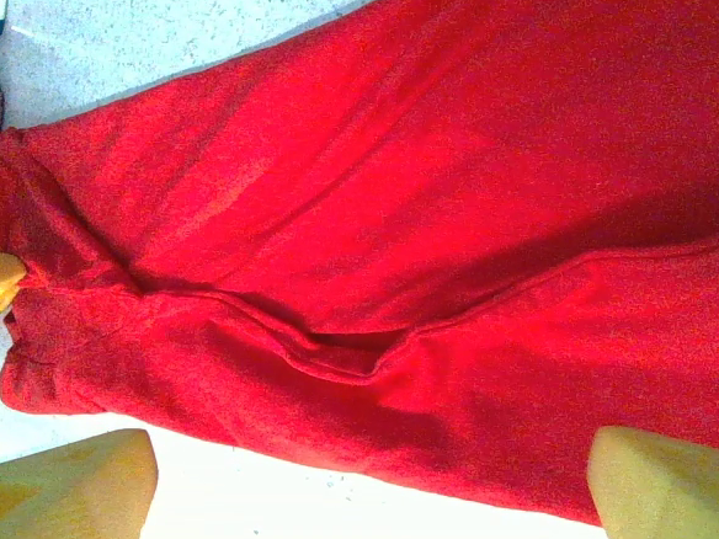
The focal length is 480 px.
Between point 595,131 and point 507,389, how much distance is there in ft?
0.309

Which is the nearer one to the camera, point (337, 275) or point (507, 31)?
point (507, 31)

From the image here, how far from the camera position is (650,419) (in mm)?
153

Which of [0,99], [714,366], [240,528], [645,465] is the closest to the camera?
[645,465]

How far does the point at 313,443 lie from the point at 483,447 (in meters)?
0.077

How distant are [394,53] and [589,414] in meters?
0.152

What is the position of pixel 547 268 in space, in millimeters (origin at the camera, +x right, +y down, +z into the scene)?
(62, 0, 158)

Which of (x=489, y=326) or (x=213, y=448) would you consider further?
(x=213, y=448)

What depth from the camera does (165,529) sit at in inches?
12.93

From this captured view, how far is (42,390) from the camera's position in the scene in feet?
1.140

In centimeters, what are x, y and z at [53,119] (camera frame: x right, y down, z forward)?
(-24.5, -12.0, 38.6)

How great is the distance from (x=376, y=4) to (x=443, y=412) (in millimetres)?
164

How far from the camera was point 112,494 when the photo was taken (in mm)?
80

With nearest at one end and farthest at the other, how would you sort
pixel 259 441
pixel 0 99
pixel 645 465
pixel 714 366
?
pixel 645 465 → pixel 714 366 → pixel 259 441 → pixel 0 99

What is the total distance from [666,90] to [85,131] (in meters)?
0.332

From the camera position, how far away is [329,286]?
8.72 inches

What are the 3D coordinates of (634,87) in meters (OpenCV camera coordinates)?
(0.086, -0.057, 0.148)

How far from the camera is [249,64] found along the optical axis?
0.786 feet

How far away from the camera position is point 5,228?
1.292ft

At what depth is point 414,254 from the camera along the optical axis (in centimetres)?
19.5

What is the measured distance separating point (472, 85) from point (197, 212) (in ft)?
0.537

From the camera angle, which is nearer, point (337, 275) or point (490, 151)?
point (490, 151)

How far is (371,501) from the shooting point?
0.742 feet
